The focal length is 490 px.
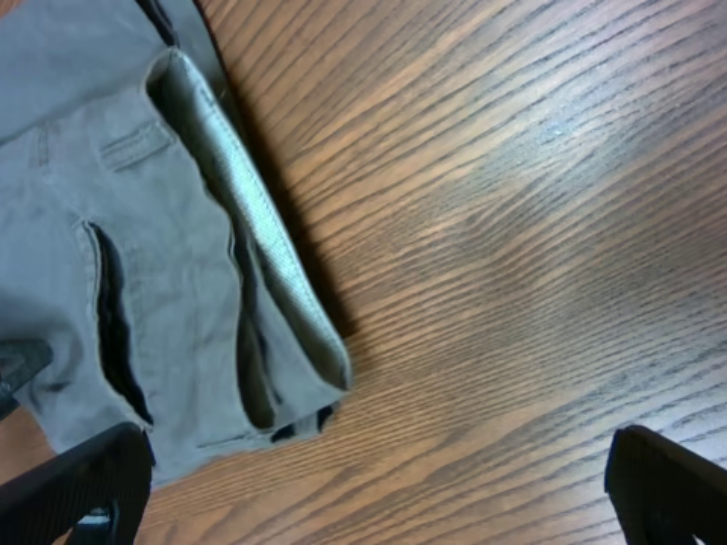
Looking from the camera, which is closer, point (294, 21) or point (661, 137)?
point (661, 137)

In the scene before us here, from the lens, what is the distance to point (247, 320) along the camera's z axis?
0.274 metres

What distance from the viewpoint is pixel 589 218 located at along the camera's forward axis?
20.1 cm

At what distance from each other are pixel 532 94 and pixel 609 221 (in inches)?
2.42

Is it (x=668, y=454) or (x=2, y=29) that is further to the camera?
(x=2, y=29)

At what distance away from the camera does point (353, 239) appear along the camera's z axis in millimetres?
253

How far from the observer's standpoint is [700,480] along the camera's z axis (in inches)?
2.69

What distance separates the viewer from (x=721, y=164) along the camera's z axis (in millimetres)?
177

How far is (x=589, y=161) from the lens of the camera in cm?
19.6

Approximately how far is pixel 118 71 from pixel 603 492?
341 millimetres

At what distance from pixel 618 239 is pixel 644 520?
14.1 cm

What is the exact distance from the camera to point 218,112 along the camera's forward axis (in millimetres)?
247

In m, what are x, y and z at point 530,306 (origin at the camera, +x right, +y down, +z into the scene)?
(0.076, 0.015, 0.220)

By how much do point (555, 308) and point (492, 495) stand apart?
0.349 feet

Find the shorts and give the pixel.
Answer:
[187, 333]

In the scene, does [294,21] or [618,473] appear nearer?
[618,473]

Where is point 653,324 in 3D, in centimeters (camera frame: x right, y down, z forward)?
(12.1, 2.2, 19.9)

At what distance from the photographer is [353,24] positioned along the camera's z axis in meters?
0.228
